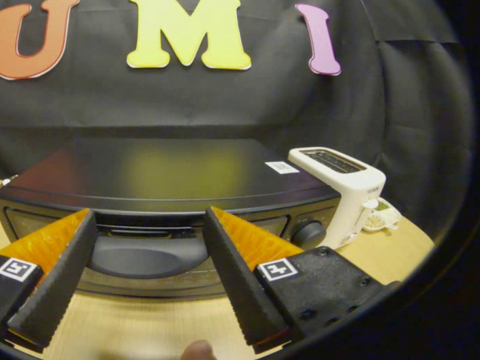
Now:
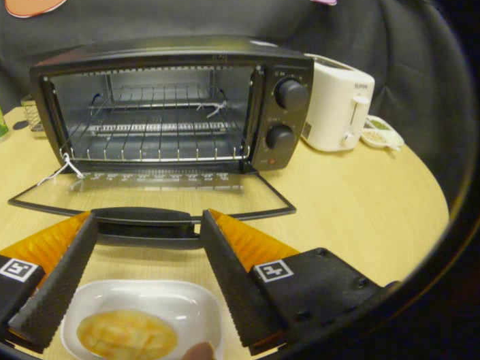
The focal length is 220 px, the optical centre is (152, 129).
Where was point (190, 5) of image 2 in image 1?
[188, 87]
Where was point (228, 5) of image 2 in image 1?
[229, 87]
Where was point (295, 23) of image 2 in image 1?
[296, 105]
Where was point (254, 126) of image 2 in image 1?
hidden
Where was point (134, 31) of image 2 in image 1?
[124, 115]
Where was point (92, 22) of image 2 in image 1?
[79, 98]
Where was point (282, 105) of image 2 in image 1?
hidden
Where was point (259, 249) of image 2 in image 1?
on the gripper
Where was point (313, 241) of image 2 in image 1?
out of view
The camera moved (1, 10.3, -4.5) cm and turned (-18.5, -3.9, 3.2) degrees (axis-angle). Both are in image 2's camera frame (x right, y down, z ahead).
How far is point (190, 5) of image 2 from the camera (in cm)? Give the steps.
In image 1: (188, 87)
Lens distortion: too large to triangulate
Depth by eye ≈ 50.2 cm
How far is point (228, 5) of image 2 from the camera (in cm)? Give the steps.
In image 1: (229, 87)
Lens distortion: too large to triangulate
Depth by eye ≈ 49.2 cm
